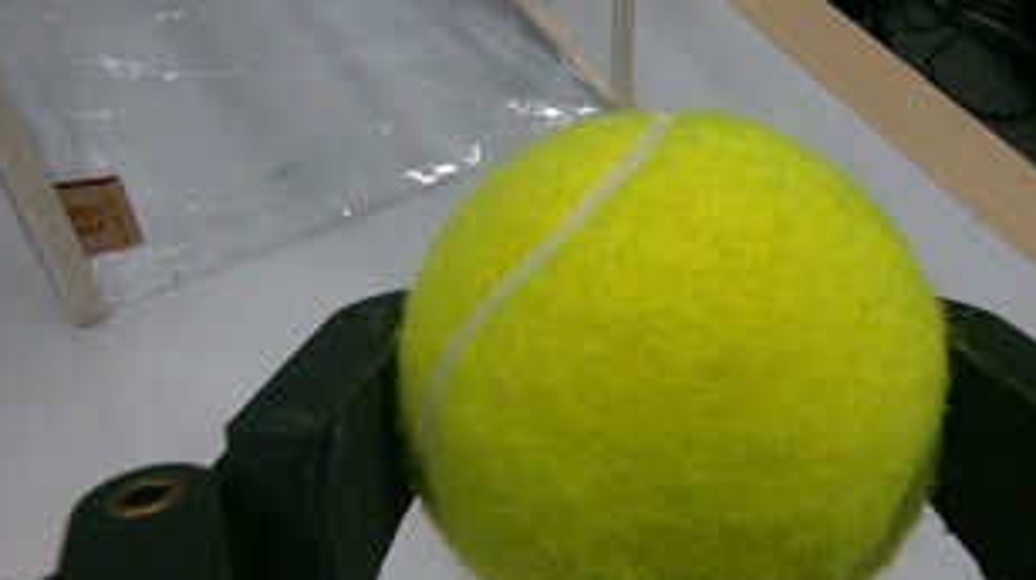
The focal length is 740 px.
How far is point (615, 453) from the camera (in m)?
0.068
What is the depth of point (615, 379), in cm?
6.8
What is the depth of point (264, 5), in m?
0.372
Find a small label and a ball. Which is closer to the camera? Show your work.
Small label: at (99, 214), depth ≈ 23.4 cm
Ball: at (676, 382), depth ≈ 6.7 cm
Comparison: 6.7 < 23.4
Answer: ball
